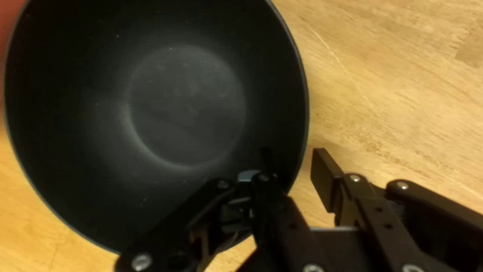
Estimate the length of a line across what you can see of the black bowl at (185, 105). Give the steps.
Physical size ≈ 17.2 cm
Edges: (7, 126), (308, 126)
Size in the image = 308 - 7 = 301 px
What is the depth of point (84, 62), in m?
0.186
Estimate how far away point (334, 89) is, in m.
0.198
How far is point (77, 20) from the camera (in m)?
0.168
